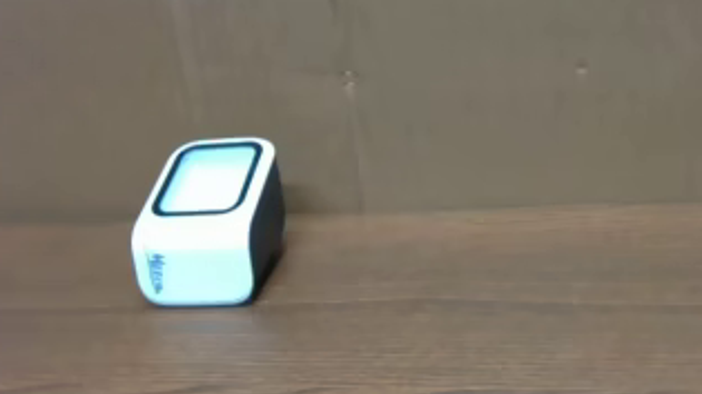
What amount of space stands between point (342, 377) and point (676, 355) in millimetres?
199

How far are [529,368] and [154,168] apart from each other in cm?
43.5

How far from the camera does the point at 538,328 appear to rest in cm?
45.0

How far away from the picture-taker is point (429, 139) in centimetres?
63.1

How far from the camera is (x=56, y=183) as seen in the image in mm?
749

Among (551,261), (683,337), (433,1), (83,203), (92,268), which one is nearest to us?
(683,337)

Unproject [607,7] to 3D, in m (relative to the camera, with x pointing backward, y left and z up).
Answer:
(-0.554, -0.200, 0.148)

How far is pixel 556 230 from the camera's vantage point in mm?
575

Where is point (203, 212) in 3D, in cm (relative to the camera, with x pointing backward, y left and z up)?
(-54.2, 10.6, -1.2)

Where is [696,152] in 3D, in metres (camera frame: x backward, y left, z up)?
(-0.575, -0.286, 0.037)

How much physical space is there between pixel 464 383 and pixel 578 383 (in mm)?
65

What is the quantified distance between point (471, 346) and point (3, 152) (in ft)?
1.758

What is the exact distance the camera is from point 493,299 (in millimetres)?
490

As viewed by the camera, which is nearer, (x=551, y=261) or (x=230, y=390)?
(x=230, y=390)

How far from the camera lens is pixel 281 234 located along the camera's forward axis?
2.008 ft

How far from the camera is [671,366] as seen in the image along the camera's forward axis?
0.392 meters

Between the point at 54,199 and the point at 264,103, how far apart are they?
0.837 feet

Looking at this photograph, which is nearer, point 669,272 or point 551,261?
point 669,272

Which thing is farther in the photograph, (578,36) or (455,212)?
(455,212)

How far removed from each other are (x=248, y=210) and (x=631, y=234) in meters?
0.294

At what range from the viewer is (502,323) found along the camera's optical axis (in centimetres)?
46.2

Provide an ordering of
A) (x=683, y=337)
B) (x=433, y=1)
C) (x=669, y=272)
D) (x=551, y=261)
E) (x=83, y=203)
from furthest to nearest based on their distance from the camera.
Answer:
(x=83, y=203)
(x=433, y=1)
(x=551, y=261)
(x=669, y=272)
(x=683, y=337)

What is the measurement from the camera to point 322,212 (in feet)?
2.240
